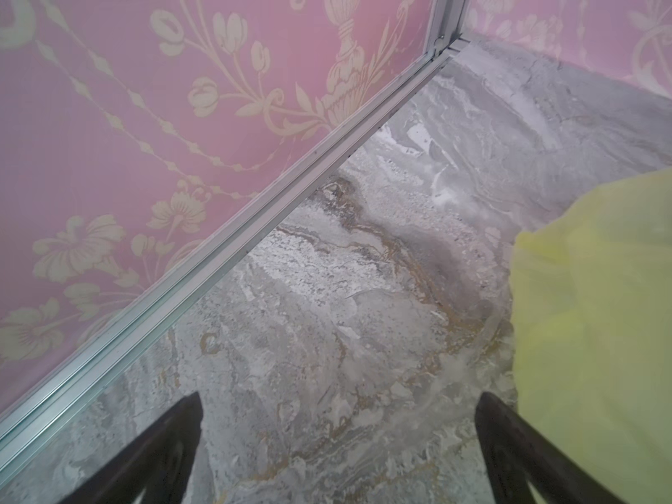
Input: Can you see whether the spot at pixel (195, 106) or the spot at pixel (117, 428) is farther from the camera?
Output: the spot at pixel (195, 106)
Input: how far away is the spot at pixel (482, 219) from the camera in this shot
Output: 21.6 cm
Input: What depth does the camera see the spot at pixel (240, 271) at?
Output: 19.9 cm
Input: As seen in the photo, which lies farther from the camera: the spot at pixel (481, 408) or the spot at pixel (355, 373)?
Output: the spot at pixel (355, 373)
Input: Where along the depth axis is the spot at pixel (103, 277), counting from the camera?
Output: 21.0 cm
